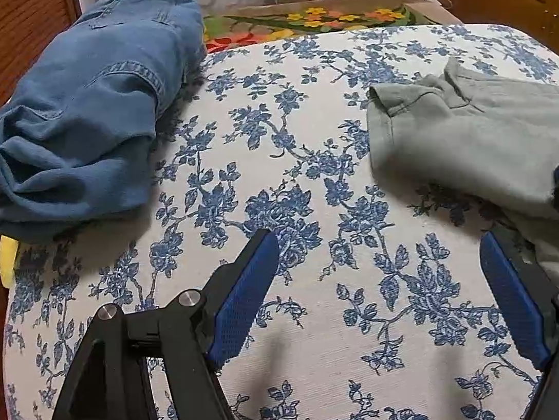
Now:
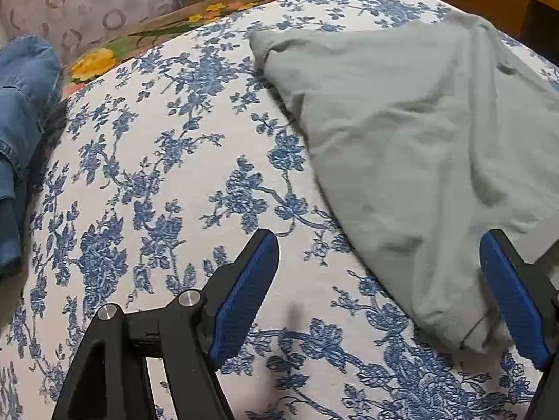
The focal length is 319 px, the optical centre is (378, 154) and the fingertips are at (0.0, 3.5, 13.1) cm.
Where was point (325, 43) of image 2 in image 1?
[486, 81]
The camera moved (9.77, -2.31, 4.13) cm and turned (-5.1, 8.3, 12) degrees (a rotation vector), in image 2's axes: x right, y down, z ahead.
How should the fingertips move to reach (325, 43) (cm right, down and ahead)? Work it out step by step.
In image 1: (486, 81)
Lens distortion: too large to triangulate
Depth ~ 24.3 cm
Right of the camera ~ -4.2 cm
Down from the camera ~ -8.9 cm
Offset = (right, down, depth) - fingertips = (-4.2, -8.9, 24.3) - (0.0, 3.5, 13.1) = (-4.2, -12.4, 11.2) cm
Between the fingers? no
